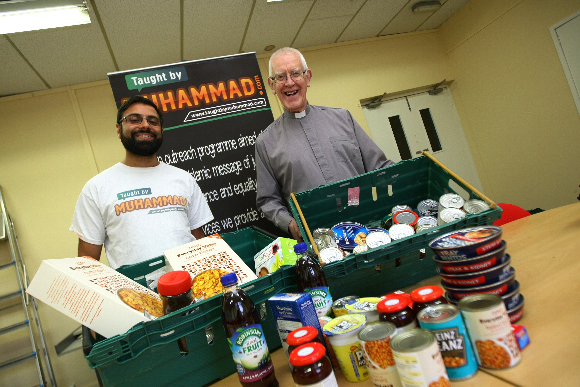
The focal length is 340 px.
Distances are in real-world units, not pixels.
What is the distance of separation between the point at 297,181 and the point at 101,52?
2.60 meters

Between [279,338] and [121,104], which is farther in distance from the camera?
[121,104]

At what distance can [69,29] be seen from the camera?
2846 mm

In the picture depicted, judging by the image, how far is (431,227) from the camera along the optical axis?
1.16 metres

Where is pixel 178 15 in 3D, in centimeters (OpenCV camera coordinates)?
(-101, -161, 309)

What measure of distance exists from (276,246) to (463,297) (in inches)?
25.9

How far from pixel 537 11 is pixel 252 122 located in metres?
3.76

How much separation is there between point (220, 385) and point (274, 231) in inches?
75.1

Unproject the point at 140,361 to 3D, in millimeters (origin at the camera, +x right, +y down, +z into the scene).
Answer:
(-365, 411, 833)

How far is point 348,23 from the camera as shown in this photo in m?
4.20

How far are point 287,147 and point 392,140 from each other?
325 centimetres

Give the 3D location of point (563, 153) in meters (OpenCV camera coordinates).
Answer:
(3.32, -0.49, 4.13)

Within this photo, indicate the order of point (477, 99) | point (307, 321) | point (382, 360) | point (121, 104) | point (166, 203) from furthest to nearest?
point (477, 99) → point (121, 104) → point (166, 203) → point (307, 321) → point (382, 360)

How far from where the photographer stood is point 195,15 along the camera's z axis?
314cm

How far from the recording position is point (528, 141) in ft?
14.5

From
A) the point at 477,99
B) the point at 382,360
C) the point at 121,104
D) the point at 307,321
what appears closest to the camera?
the point at 382,360

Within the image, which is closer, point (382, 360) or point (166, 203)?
point (382, 360)

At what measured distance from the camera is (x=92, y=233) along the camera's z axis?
5.70ft

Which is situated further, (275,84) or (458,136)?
(458,136)

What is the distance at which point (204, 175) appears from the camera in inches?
106

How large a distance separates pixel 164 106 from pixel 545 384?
102 inches

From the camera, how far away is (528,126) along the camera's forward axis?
438 centimetres

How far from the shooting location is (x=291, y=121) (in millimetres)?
2176
